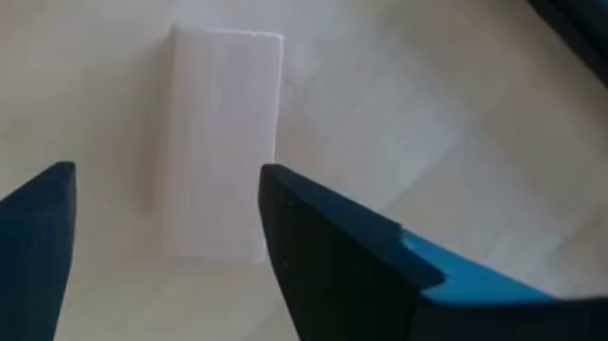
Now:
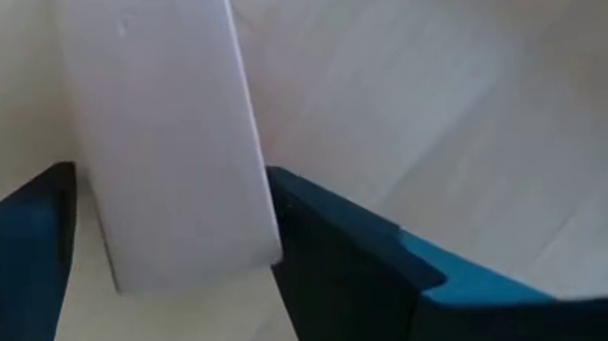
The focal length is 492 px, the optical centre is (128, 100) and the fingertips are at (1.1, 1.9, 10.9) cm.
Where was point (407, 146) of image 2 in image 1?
[395, 178]
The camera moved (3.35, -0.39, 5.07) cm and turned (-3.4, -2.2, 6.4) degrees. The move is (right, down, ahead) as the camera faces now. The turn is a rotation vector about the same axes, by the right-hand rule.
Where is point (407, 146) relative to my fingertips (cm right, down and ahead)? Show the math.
Match in image 1: (395, 178)
Lens distortion: small
Corrected for the turn = (395, 178) rotated by (3.4, 2.2, -6.4) degrees = (424, 118)
Parallax in y = 118 − 146 = -28 px
Pixels from centre = 118 − 100 = 18 px
Depth = (focal length × move down − pixels from centre × move ahead) ÷ parallax = (492 × (-0.39) − 18 × 5.07) ÷ (-28) = (-191.88 − 91.26) ÷ (-28) = -283.14 ÷ (-28) = 10.1 cm
Right of the camera = (x − centre x) × depth ÷ focal length = (407 − 128) × 10.1 ÷ 492 = 5.7 cm
Down from the camera = (y − centre y) × depth ÷ focal length = (146 − 100) × 10.1 ÷ 492 = 0.9 cm
Offset = (right, down, depth) − fingertips = (5.7, 0.9, 10.1) − (1.1, 1.9, 10.9) = (4.6, -1.0, -0.8) cm
If I closed now, would that point be between the fingertips? maybe
